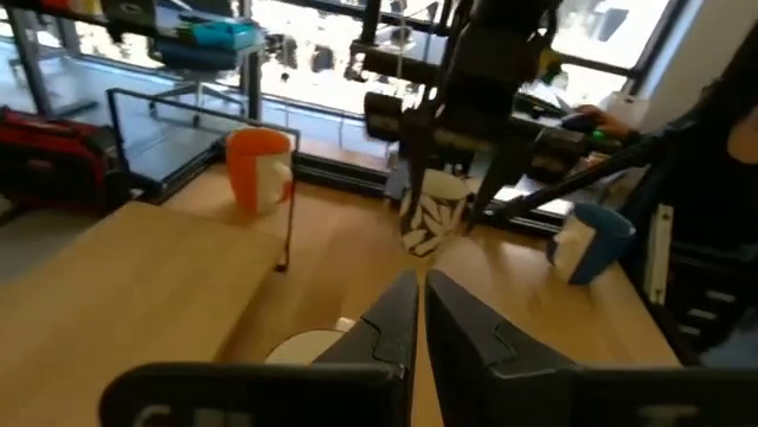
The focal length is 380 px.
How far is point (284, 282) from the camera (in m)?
0.456
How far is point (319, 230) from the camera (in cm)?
55.7
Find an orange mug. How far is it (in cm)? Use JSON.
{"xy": [258, 158], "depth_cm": 49.5}
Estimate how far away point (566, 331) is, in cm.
48.0
